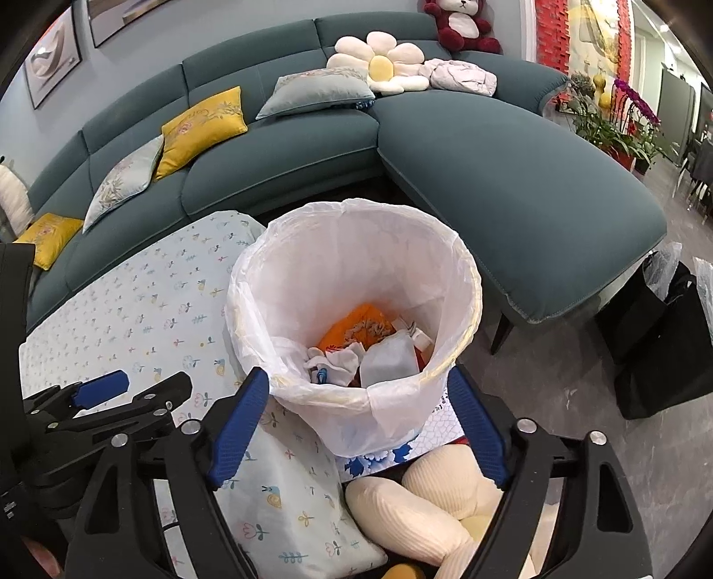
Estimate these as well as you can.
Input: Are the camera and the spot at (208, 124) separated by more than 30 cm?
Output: yep
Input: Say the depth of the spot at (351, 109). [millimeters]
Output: It's roughly 851 mm from the lens.
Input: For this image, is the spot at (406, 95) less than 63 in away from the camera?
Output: yep
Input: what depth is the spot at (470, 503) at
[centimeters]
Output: I'd estimate 31.7 cm.
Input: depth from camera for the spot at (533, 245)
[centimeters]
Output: Estimated at 38.0 cm.
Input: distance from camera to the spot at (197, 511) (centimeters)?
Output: 4.3 cm.
